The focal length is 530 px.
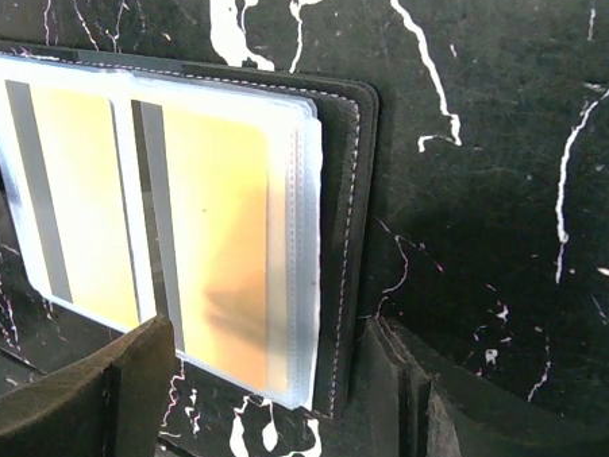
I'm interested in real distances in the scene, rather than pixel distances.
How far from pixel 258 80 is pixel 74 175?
0.261 feet

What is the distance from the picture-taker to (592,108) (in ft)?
0.35

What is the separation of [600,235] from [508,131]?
0.097 ft

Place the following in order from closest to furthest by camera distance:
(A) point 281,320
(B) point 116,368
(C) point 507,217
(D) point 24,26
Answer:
(B) point 116,368, (C) point 507,217, (A) point 281,320, (D) point 24,26

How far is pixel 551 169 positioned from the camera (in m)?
0.11

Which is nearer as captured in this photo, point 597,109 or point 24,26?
point 597,109

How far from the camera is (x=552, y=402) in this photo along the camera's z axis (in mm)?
132

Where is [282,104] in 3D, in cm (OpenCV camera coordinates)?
(-0.5, -2.9, 12.9)

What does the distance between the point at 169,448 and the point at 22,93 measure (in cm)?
16.4

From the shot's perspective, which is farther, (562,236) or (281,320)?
(281,320)

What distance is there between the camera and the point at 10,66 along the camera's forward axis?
176 mm

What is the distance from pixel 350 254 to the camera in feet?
0.48

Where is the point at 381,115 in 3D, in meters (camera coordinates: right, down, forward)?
(0.018, -0.027, 0.129)

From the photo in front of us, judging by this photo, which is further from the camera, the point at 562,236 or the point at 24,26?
the point at 24,26

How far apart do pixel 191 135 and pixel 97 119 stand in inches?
1.48

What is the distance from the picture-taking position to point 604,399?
12.6 cm

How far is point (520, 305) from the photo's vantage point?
12.8cm

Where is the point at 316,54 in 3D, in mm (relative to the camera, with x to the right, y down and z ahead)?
(3, -42, 132)

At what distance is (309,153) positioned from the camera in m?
0.13

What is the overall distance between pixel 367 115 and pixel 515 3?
0.125 feet

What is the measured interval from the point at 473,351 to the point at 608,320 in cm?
3.3

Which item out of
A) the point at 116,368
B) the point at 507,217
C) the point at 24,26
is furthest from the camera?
the point at 24,26

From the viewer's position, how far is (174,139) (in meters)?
0.15
